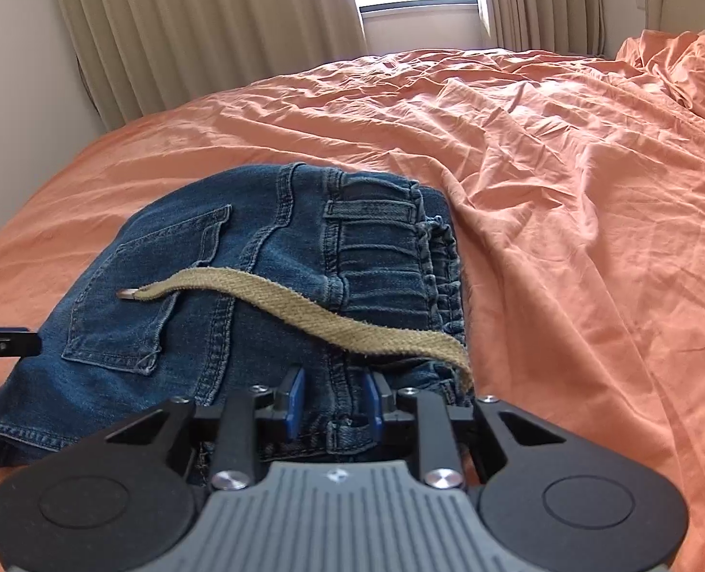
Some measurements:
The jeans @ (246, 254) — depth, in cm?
21.2
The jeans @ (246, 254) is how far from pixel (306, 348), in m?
0.079
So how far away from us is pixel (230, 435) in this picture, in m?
0.069
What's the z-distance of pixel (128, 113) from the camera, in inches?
59.2
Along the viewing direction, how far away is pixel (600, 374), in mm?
136
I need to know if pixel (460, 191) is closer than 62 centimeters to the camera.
yes
